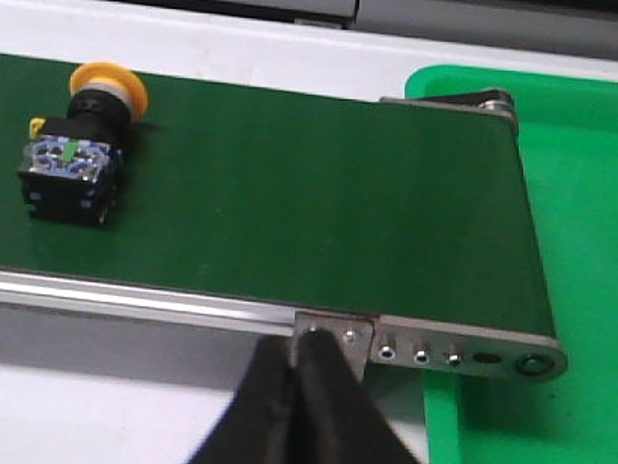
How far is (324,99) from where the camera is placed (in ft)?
1.336

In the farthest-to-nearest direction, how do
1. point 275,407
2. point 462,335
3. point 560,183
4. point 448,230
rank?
point 560,183
point 448,230
point 462,335
point 275,407

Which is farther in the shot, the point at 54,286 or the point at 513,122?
the point at 513,122

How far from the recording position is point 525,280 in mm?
330

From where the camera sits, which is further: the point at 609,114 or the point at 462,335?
the point at 609,114

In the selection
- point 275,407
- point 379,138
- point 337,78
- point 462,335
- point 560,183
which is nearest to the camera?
point 275,407

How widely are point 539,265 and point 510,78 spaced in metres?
0.208

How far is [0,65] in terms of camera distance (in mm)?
397

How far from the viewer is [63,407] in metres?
0.340

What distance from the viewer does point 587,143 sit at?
1.685ft

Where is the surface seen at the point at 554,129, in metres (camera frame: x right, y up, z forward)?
(0.170, 0.071, 0.517)

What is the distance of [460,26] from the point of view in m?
0.576

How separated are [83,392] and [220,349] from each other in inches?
2.58

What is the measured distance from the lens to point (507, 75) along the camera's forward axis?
50.7cm

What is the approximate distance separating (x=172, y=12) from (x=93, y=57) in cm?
8.3

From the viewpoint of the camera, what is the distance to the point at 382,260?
1.085 feet

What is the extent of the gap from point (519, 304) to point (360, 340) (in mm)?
70

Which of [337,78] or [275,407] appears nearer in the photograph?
[275,407]

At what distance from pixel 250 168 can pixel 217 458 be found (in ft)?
0.953

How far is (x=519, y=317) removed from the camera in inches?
12.39

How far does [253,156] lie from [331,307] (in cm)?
9.9

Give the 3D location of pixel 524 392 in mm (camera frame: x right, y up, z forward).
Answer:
(105, -78, 370)

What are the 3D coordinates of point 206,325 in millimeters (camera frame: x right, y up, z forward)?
(-43, -39, 315)
